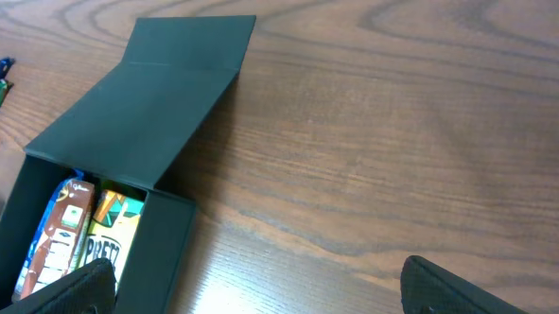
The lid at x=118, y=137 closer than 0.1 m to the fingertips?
no
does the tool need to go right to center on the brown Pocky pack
no
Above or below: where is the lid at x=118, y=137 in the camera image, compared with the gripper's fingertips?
Above.
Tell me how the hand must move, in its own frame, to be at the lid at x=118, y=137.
Left 0.148 m, then down 0.036 m, then forward 0.242 m.
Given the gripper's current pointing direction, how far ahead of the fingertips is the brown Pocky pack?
Approx. 0.169 m.
